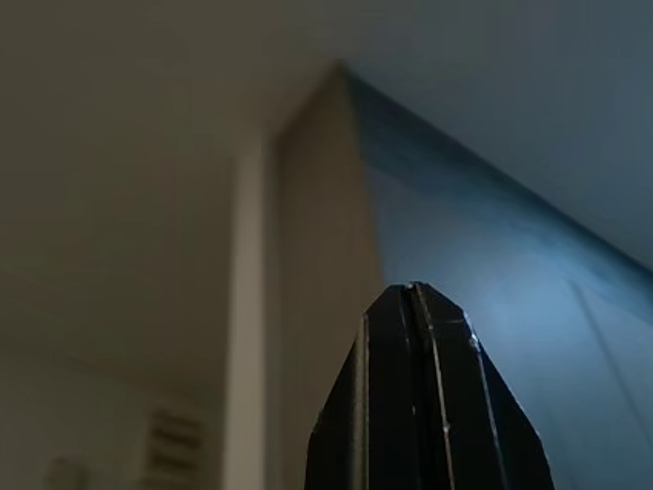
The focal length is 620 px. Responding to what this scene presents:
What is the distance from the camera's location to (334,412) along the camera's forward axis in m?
0.081

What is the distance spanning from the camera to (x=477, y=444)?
0.233 ft

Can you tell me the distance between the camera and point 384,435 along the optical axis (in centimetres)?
7.3

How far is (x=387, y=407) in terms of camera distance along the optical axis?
0.251ft

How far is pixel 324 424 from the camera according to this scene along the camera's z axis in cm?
8.1

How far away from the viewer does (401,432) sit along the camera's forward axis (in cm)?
7.4

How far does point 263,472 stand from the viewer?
90.9cm

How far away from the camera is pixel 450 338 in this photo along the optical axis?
86 millimetres
